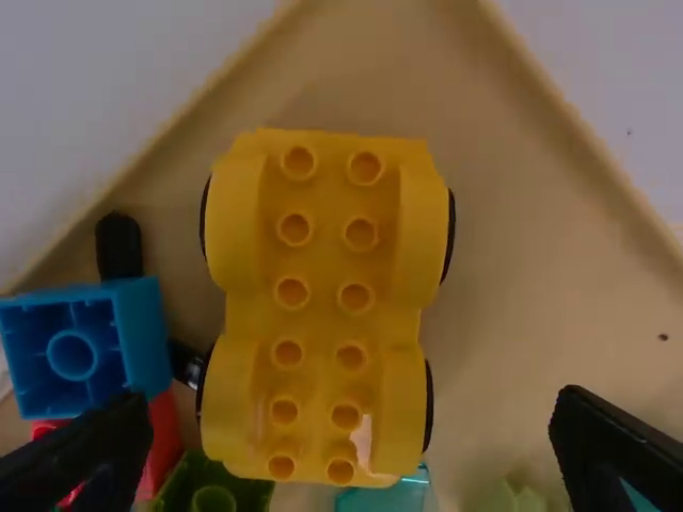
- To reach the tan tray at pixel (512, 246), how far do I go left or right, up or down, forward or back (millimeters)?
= 49 right, 21 up, 45 forward
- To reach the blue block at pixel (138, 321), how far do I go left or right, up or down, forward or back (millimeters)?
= 57 left, 9 up, 22 forward
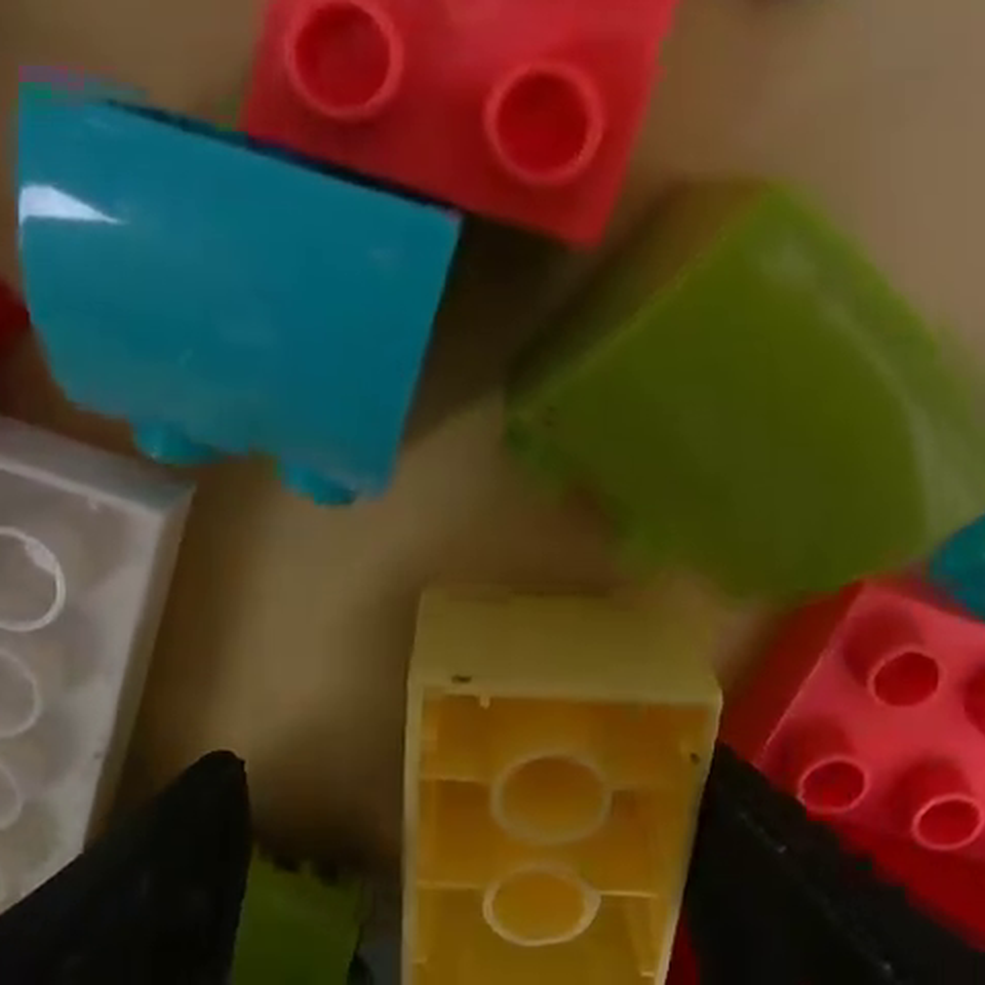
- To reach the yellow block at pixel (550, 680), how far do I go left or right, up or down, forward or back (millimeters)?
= 9 right, 20 up, 4 back
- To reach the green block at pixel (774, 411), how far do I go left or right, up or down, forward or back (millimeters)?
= 25 right, 51 up, 9 back
